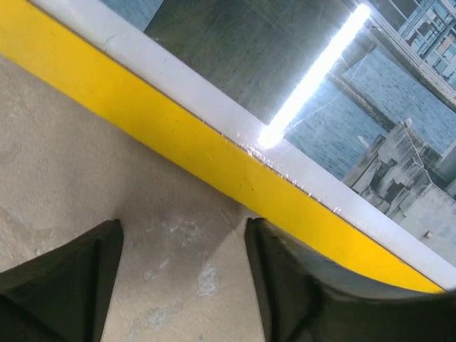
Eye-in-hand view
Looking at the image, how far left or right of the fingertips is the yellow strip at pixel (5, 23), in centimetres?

left: 6.5

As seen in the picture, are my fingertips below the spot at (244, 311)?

no

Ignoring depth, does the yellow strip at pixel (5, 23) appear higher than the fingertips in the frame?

yes

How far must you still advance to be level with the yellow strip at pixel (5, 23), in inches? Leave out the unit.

1.4

